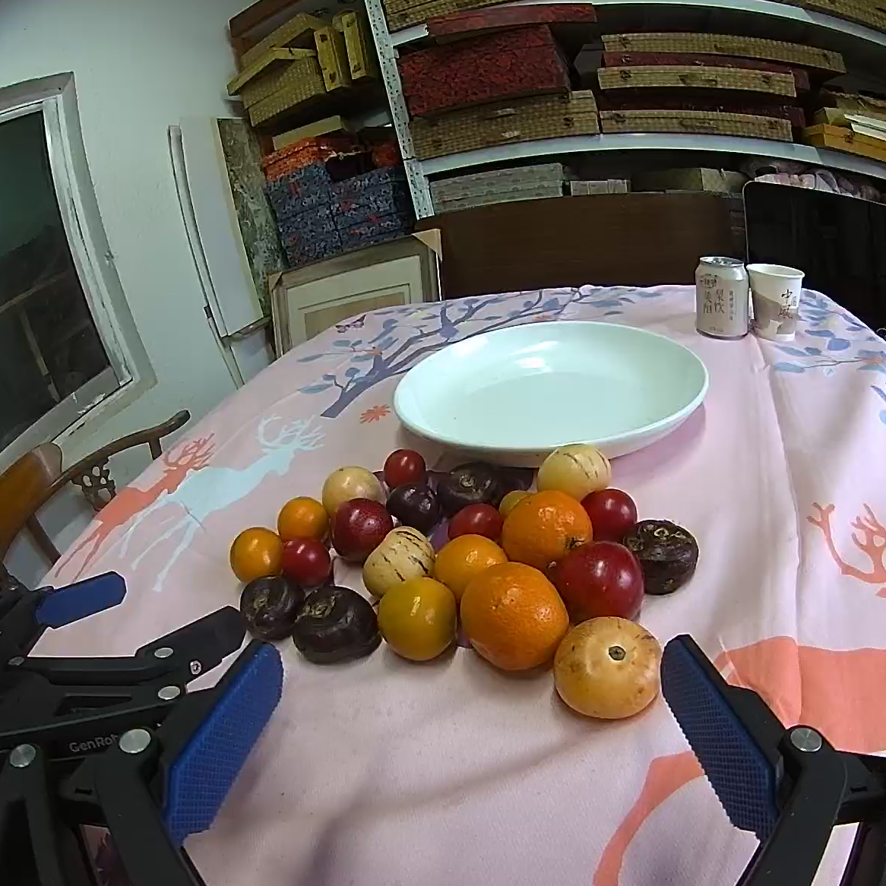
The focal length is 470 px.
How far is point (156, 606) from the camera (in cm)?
27.2
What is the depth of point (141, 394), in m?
1.12
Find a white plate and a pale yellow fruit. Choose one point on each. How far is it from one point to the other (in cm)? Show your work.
White plate: pixel (515, 393), depth ≈ 40.7 cm
Pale yellow fruit: pixel (578, 469), depth ≈ 24.7 cm
Offset in the image plane ≈ 8.4 cm
Depth offset = 40.7 − 24.7 = 16.0 cm
Distance = √(offset in the image plane² + depth offset²) = √(8.4² + 16.0²) = 18.1 cm
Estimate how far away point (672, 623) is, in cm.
20.2
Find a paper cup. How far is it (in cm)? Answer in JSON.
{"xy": [773, 283], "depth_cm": 39.9}
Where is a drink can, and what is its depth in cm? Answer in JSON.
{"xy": [722, 283], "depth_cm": 42.4}
